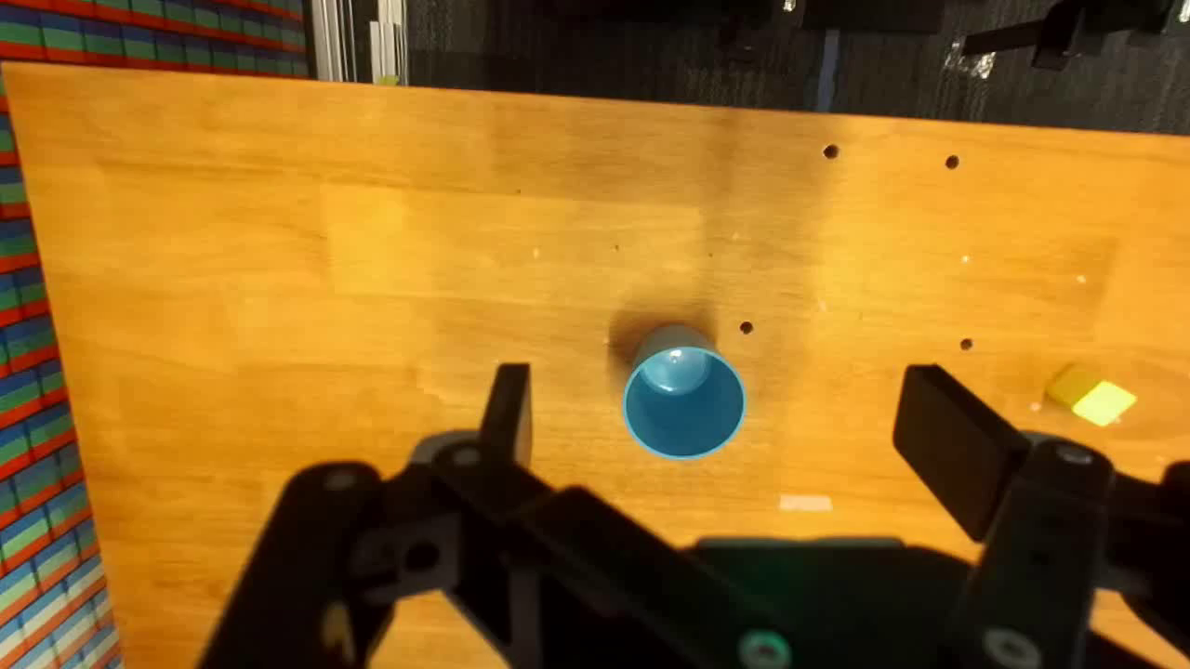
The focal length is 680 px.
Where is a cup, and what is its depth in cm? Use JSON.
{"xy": [683, 405], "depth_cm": 51.4}
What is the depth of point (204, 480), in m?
0.568
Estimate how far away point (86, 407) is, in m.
0.552
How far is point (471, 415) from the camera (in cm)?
53.5
